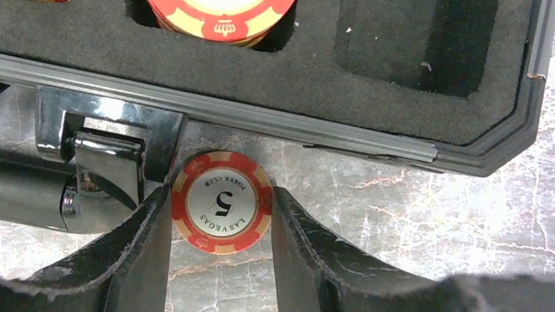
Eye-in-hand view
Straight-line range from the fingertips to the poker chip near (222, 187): 0.6 centimeters.
